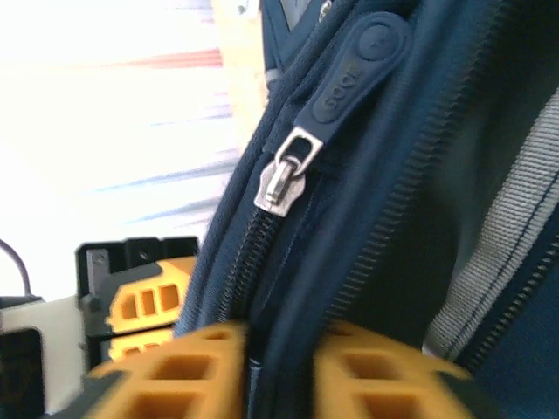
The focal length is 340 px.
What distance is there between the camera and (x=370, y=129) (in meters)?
0.069

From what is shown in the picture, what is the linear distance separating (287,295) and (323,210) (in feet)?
0.066

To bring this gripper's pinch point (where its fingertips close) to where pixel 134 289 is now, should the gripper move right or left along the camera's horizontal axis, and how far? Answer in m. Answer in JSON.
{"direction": "left", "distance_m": 0.063}

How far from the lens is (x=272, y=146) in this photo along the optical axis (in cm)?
7.8

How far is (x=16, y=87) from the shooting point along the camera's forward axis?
581 millimetres

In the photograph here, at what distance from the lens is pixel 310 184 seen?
3.01 inches

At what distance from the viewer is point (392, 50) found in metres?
0.068

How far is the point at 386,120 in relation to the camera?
0.067 metres

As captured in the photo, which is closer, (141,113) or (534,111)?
(534,111)

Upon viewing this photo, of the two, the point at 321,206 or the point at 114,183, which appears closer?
the point at 321,206

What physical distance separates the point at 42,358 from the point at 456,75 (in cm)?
18.5

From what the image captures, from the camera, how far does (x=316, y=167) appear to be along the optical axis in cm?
7.5

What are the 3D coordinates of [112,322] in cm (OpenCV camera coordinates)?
(-7.4, 5.2, 15.3)

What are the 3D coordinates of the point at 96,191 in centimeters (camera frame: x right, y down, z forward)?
(-34.3, -3.0, 64.8)

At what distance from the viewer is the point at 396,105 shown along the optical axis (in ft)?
0.218

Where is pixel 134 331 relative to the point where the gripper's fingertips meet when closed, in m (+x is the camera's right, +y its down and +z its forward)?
(-0.063, 0.020, 0.055)

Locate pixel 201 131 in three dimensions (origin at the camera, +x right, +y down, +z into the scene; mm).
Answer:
(-158, -158, 714)

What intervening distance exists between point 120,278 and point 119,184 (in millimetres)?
564

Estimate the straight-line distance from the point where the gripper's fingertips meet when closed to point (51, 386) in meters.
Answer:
0.123

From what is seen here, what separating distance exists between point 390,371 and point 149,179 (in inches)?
26.86

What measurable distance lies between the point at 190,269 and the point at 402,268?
0.085m

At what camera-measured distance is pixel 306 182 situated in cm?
7.6

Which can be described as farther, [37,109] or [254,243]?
[37,109]

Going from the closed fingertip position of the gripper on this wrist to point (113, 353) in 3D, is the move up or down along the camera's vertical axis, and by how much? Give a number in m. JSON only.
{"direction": "down", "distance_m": 0.030}

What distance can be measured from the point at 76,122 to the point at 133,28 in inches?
8.14
